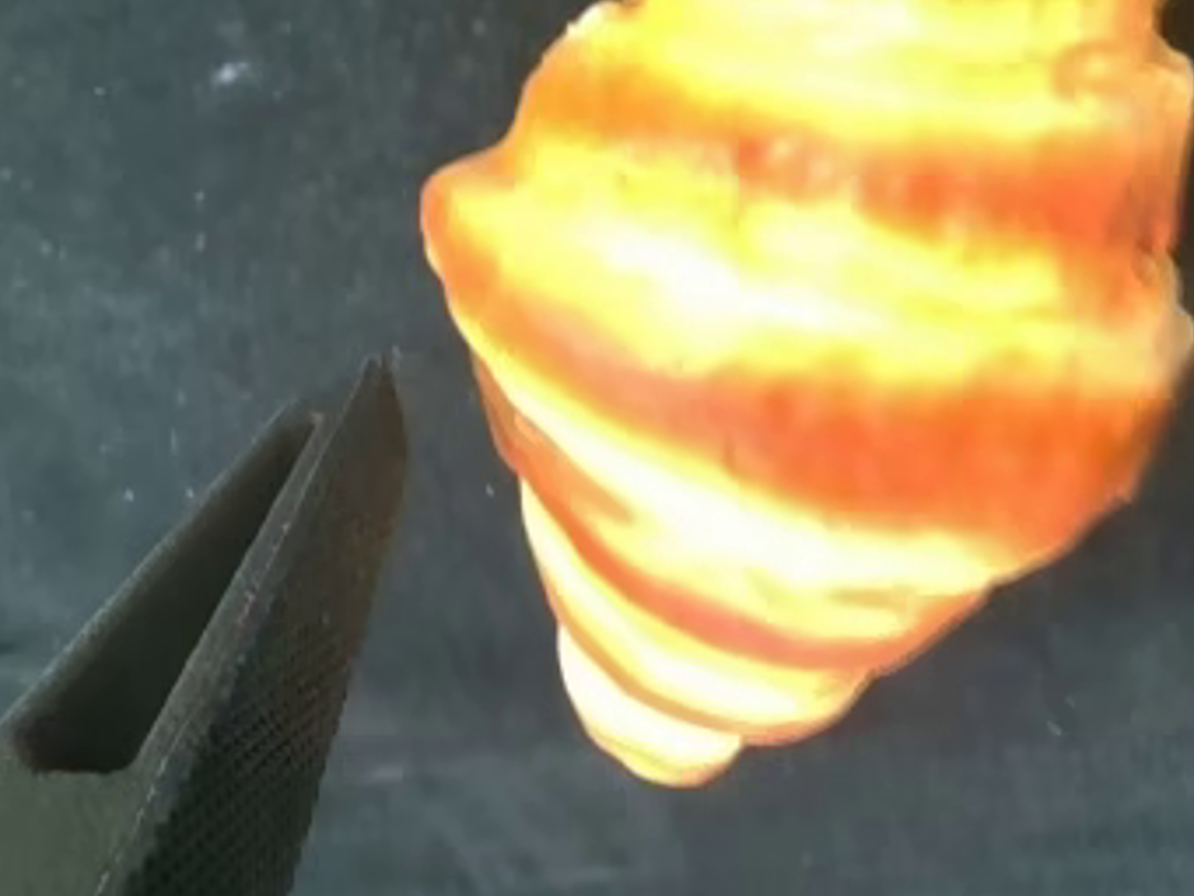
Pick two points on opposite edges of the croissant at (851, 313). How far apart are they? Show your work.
Physical span ~ 7.5 cm
Edge pixels: (449, 313), (1185, 313)
Apparent span = 1185 - 449 = 736 px
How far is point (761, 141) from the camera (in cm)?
9.7
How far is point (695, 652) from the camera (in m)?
0.13
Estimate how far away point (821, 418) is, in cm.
10.5
